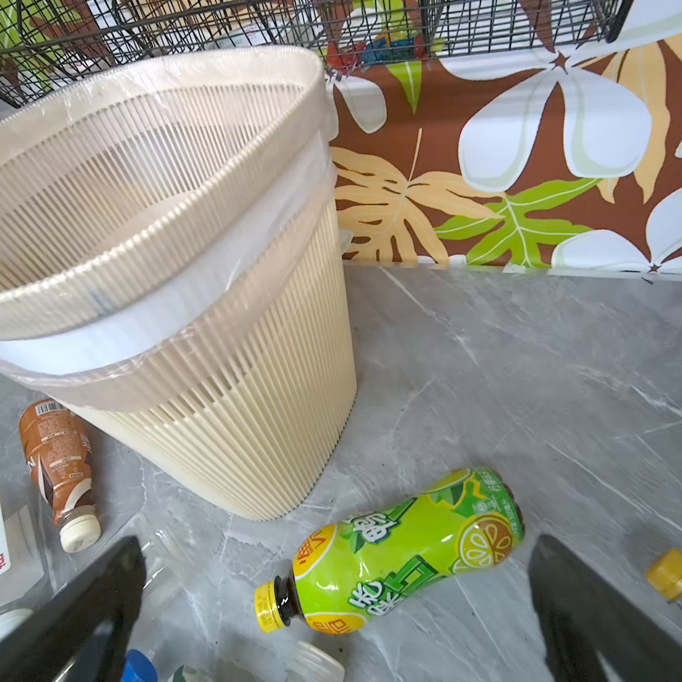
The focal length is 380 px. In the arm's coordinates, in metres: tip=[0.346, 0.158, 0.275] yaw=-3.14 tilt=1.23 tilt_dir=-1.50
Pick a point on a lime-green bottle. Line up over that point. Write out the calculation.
Lime-green bottle: pixel (408, 549)
Where the gripper would land: (404, 672)
Error right in the image: about 0.014 m
Error up in the image: about 0.059 m
Image right, in the arm's axes = (cos(yaw), sin(yaw)) = (cos(-3.14), sin(-3.14)) = (-1.000, -0.002)
Image up, in the arm's axes = (-sin(yaw), cos(yaw)) = (0.002, -1.000)
Move = error right * image right + error up * image up = 0.014 * (-1.000, -0.002) + 0.059 * (0.002, -1.000) = (-0.014, -0.059) m
Target = tip + move = (0.346, 0.158) + (-0.014, -0.059) = (0.332, 0.099) m
Length of the move = sqrt((-0.014)^2 + (-0.059)^2) = 0.061 m
Lined up before the move (within 0.02 m)? 0.061 >= 0.02, so no
